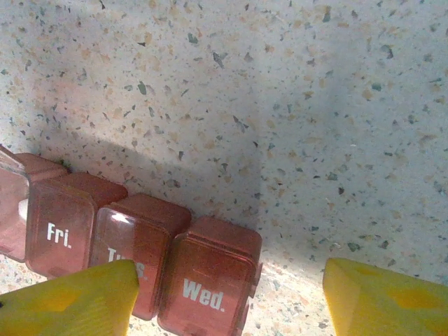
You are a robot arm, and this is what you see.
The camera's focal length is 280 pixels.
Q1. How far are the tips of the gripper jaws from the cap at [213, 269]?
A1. 10 mm

